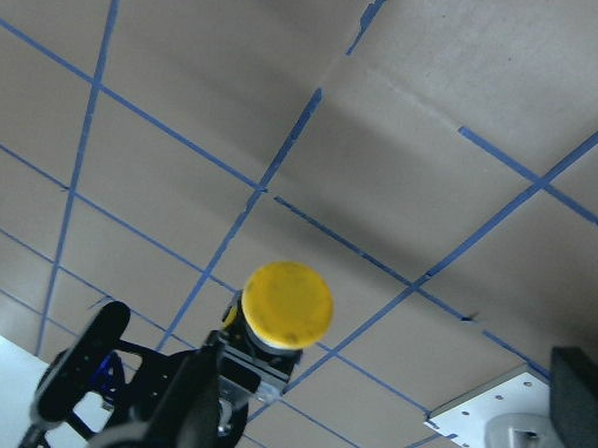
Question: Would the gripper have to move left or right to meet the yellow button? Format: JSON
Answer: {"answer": "left"}

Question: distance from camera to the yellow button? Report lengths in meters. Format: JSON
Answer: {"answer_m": 0.429}

